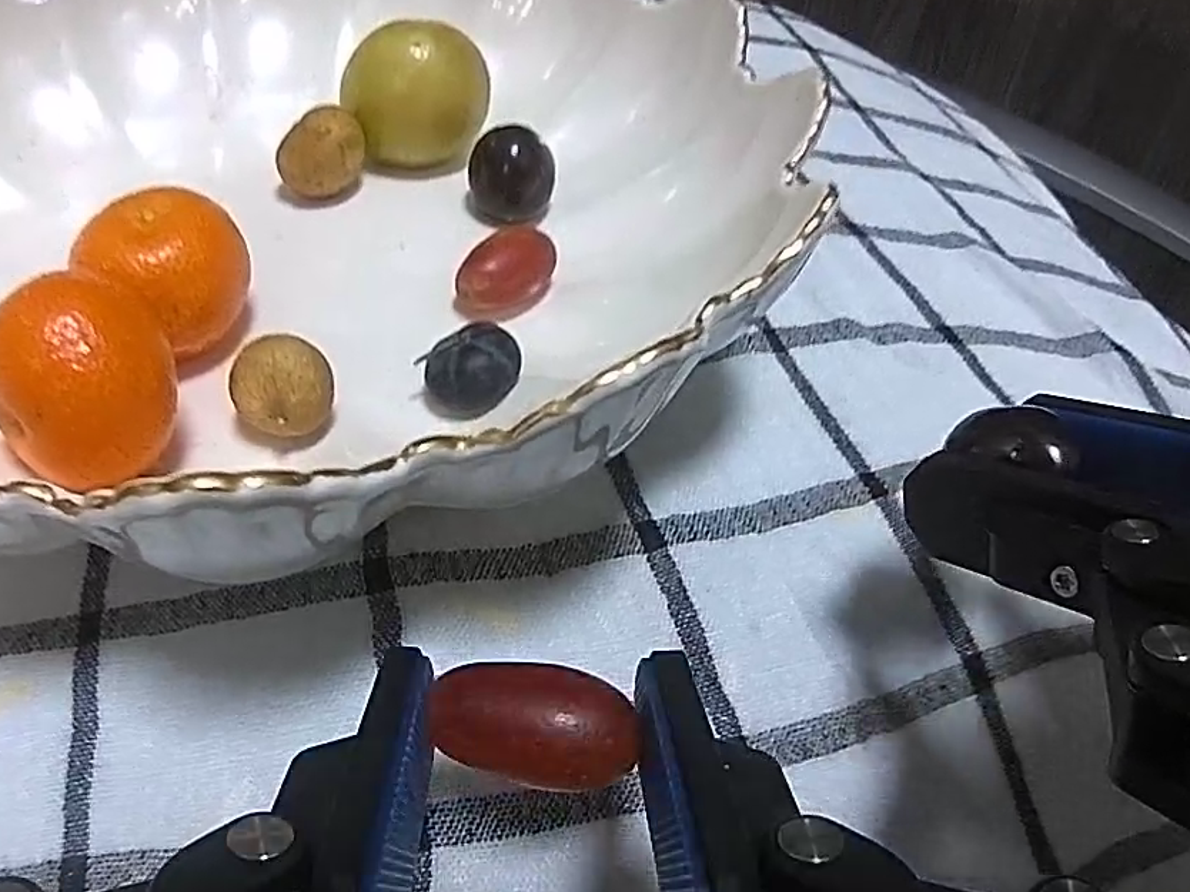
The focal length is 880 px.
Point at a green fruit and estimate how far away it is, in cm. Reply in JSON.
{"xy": [413, 97], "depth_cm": 24.1}
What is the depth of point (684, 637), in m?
0.17
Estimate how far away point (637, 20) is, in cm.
25.6
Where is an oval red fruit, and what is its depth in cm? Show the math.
Pixel: (534, 728)
Endpoints: (533, 662), (533, 788)
Size in pixels = 788 - 662 = 126 px
Real size ≈ 1.7 cm
Depth = focal length × real size / size in pixels = 880 × 1.7 / 126 = 11.9 cm
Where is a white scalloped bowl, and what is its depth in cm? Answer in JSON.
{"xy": [46, 112], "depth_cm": 24.6}
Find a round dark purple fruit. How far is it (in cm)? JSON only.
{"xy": [1030, 447], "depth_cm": 13.2}
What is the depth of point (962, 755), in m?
0.15
